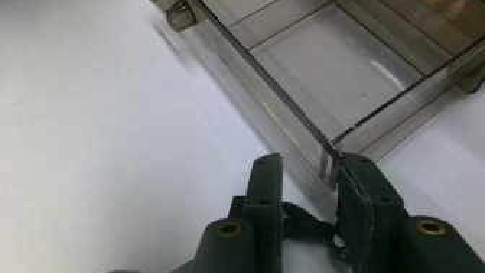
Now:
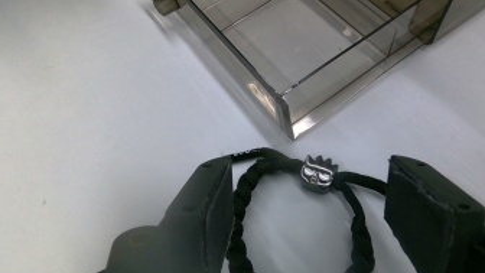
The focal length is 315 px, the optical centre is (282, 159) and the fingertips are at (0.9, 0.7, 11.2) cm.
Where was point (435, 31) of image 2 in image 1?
[481, 79]
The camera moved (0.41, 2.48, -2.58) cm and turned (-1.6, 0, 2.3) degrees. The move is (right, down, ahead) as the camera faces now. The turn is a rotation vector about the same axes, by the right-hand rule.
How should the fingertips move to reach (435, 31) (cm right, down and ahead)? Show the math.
Same point in image 1: (481, 79)
Lens distortion: small
Corrected for the turn = (481, 79) rotated by (1.6, 0, -2.3) degrees = (479, 62)
Parallax in x = 479 − 435 = 44 px
Pixels from centre = 479 − 282 = 197 px
Depth = (focal length × move right − pixels from centre × move ahead) ÷ parallax = (315 × 0.41 − 197 × (-2.58)) ÷ 44 = (129.15 − (-508.26)) ÷ 44 = 637.41 ÷ 44 = 14.5 cm
Right of the camera = (x − centre x) × depth ÷ focal length = (435 − 282) × 14.5 ÷ 315 = 7.0 cm
Down from the camera = (y − centre y) × depth ÷ focal length = (31 − 159) × 14.5 ÷ 315 = -5.9 cm
From the fingertips = (right, down, depth) − fingertips = (7.0, -5.9, 14.5) − (0.9, 0.7, 11.2) = (6.1, -6.6, 3.3) cm
Between the fingers? no
